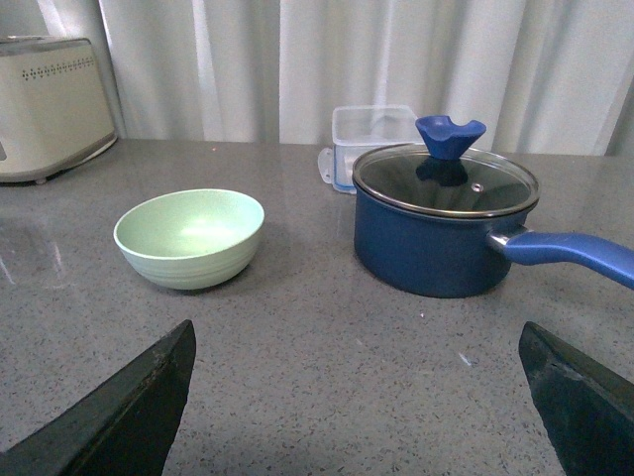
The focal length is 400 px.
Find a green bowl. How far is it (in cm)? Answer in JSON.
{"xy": [190, 238], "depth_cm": 41.7}
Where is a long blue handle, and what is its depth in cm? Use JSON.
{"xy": [595, 253], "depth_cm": 24.8}
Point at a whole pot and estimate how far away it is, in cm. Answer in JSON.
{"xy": [441, 213], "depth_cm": 30.3}
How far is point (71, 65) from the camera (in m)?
0.607
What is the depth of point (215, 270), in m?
0.330
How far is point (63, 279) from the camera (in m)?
0.375
